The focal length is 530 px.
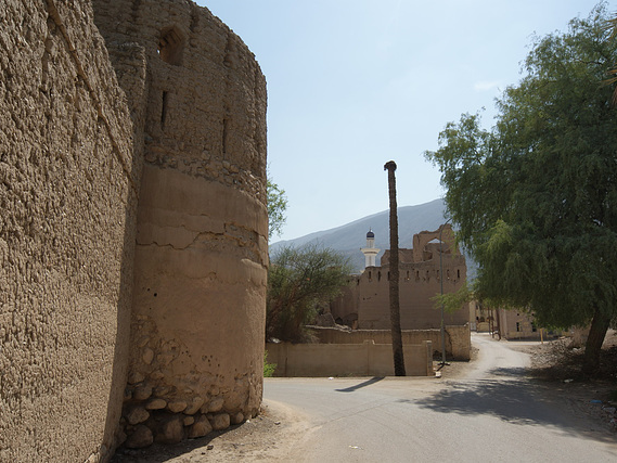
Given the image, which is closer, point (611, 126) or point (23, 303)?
point (23, 303)

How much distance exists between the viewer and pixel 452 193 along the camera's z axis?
1821cm

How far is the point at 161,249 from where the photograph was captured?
6828 millimetres

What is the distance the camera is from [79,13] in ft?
13.6

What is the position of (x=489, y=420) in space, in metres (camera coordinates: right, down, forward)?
(3.20, 3.33, 9.29)

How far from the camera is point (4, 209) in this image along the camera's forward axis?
302cm

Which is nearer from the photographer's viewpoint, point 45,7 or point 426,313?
point 45,7

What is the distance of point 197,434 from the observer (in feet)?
22.5

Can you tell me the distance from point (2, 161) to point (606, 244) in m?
13.7

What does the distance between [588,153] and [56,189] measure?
14263mm

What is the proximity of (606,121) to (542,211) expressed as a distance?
3448mm

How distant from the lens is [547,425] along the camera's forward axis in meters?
8.88

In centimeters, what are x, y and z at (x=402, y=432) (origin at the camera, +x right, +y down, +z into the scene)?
(144, 306, 806)

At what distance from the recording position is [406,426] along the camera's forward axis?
846 centimetres

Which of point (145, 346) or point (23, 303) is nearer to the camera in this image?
point (23, 303)

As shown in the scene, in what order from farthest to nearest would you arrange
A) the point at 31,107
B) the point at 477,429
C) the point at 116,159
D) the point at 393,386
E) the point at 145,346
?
the point at 393,386, the point at 477,429, the point at 145,346, the point at 116,159, the point at 31,107

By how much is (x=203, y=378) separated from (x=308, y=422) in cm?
243

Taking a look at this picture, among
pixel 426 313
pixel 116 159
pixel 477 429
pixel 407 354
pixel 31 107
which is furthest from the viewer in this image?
pixel 426 313

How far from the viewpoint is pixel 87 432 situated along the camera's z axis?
485cm

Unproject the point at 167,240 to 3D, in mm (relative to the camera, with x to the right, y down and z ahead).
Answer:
(-1820, 112, 6909)

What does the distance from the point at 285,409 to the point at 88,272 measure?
226 inches

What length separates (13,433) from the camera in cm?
330

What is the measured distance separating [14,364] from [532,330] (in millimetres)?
49276
